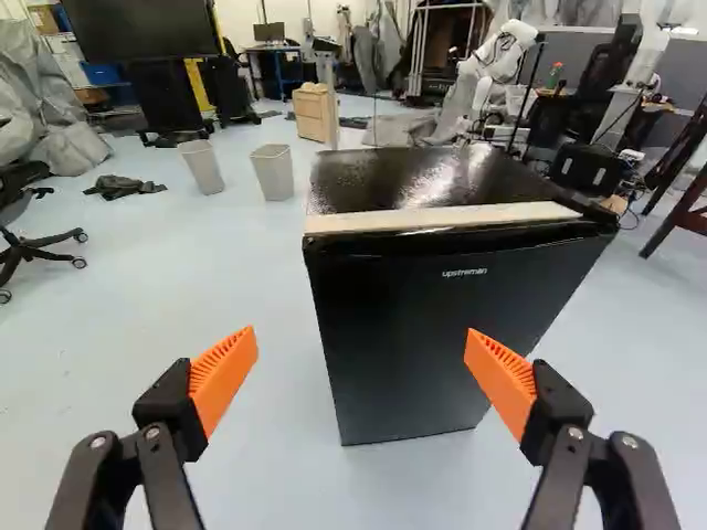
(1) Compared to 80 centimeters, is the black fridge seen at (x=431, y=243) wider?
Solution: No
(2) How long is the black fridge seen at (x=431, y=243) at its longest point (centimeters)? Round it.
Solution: 84
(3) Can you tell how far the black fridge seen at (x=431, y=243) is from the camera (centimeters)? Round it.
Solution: 38
